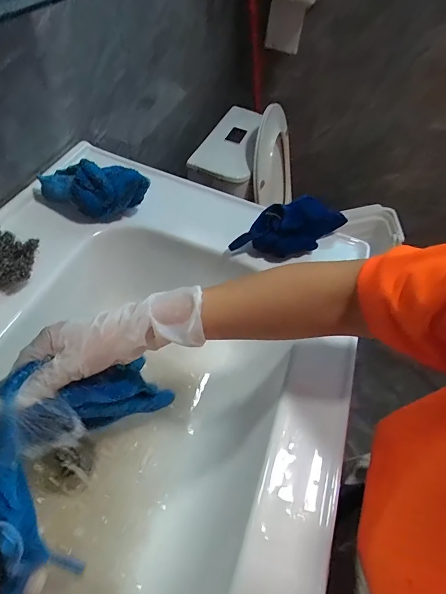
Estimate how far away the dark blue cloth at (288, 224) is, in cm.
49.1
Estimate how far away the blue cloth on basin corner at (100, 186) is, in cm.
47.3
